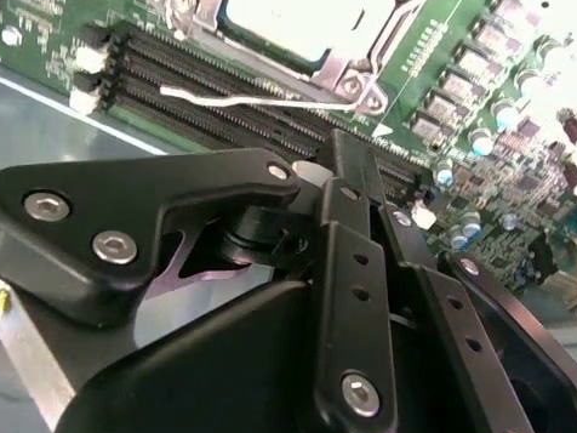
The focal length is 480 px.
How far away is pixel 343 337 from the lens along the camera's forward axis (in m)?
0.071

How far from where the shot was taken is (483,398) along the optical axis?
7.1cm

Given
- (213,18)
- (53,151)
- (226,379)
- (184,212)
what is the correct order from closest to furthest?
(226,379) → (184,212) → (213,18) → (53,151)

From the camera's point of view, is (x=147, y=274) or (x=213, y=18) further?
(x=213, y=18)

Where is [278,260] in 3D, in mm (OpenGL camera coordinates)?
(-2, -10, -112)

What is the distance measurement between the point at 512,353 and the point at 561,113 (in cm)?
11.9

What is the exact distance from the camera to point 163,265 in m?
0.094

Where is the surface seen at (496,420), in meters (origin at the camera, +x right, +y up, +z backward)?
(0.029, -0.029, -0.068)

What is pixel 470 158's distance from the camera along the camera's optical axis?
0.197 metres

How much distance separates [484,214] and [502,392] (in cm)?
15.3

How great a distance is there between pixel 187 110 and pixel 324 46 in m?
0.067

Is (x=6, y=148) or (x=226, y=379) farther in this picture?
(x=6, y=148)

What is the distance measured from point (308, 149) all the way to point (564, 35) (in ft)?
0.345

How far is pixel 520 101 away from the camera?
177mm

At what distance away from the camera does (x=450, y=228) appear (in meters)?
0.223

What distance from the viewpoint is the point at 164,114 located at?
20.8cm

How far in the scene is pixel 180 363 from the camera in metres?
0.065

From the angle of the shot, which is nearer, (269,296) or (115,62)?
(269,296)

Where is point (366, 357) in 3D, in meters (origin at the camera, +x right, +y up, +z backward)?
(0.011, -0.020, -0.069)

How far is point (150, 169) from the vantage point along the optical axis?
9.2cm

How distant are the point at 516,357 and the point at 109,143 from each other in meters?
0.176

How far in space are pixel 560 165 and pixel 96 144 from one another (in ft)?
0.635

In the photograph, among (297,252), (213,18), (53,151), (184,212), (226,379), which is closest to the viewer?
(226,379)
